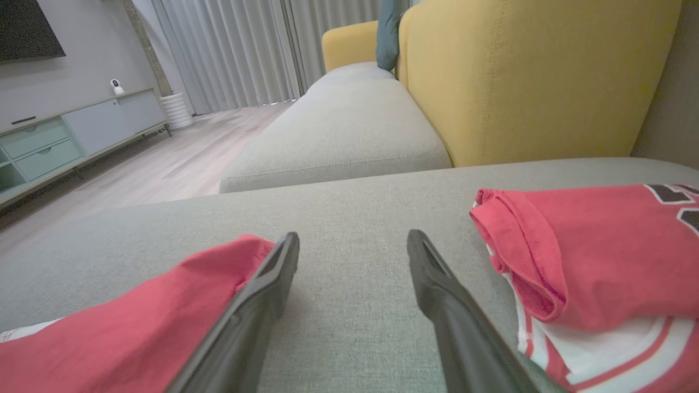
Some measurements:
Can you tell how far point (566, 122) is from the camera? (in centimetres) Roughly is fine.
45 centimetres

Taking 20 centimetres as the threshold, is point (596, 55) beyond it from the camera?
Yes

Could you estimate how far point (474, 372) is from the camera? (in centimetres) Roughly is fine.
6 centimetres

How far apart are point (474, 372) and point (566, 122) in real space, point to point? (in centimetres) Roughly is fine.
56 centimetres

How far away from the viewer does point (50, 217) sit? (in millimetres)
1521 millimetres

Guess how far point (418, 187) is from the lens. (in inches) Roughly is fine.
14 inches

